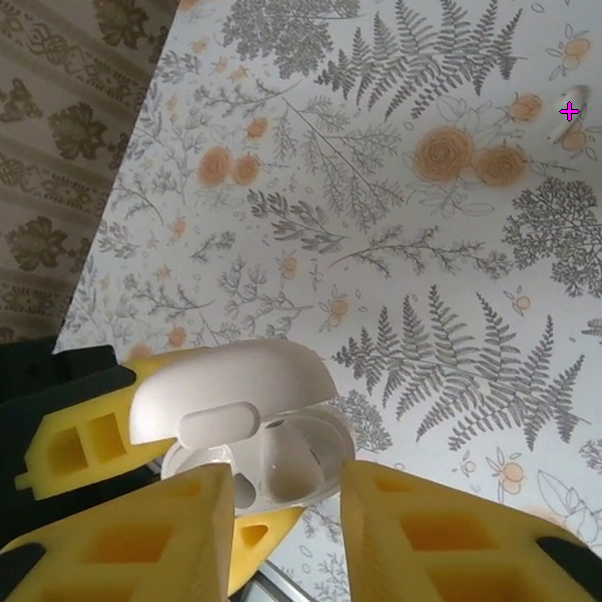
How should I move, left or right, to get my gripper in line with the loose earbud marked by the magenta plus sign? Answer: Right.
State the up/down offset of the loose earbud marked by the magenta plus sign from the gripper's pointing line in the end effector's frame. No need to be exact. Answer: 4cm up.
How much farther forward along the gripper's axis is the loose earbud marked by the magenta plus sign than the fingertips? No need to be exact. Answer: 25cm.
